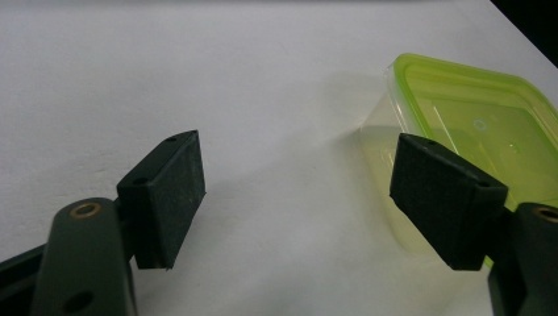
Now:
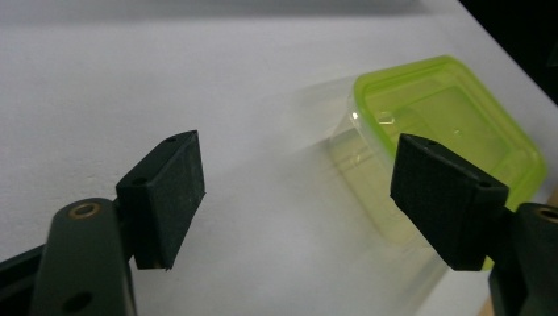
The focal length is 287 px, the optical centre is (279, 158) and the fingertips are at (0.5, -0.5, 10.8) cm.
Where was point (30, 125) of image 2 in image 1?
[33, 115]
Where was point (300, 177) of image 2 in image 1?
[329, 170]
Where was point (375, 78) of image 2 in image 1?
[419, 61]
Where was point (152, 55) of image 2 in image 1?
[162, 40]
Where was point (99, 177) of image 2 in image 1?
[109, 171]
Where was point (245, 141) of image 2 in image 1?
[266, 131]
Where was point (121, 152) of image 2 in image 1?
[133, 143]
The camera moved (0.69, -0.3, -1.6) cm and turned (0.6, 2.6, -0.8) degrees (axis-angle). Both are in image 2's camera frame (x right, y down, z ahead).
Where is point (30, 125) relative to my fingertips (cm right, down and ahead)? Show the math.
Match in image 1: (33, 115)
Lens distortion: small
Corrected for the turn = (33, 115) rotated by (-0.6, -2.6, 0.8) degrees = (11, 113)
Shift in x = 11 - 30 = -19 px
Pixels from centre = 11 - 279 = -268 px
Depth = (focal length * move right - pixels from centre * move ahead) / shift = (287 * 0.69 - (-268) * (-1.6)) / (-19) = (198.03 - 428.8) / (-19) = -230.77 / (-19) = 12.1 cm
Right of the camera = (x - centre x) * depth / focal length = (30 - 279) * 12.1 / 287 = -10.5 cm
Down from the camera = (y - centre y) * depth / focal length = (125 - 158) * 12.1 / 287 = -1.4 cm
From the fingertips = (right, down, depth) - fingertips = (-10.5, -1.4, 12.1) - (0.5, -0.5, 10.8) = (-11.0, -0.9, 1.3) cm
Between the fingers? no
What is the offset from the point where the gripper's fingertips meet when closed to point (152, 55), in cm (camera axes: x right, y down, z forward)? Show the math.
Match in image 1: (162, 40)
Lens distortion: small, but the shift is too small to rely on once the turn is undone
Depth ≈ 16.9 cm
Right of the camera = (x - centre x) * depth / focal length = (152 - 279) * 16.9 / 287 = -7.5 cm
Down from the camera = (y - centre y) * depth / focal length = (55 - 158) * 16.9 / 287 = -6.1 cm
From the fingertips = (right, down, depth) - fingertips = (-7.5, -6.1, 16.9) - (0.5, -0.5, 10.8) = (-8.0, -5.6, 6.1) cm
Between the fingers? no
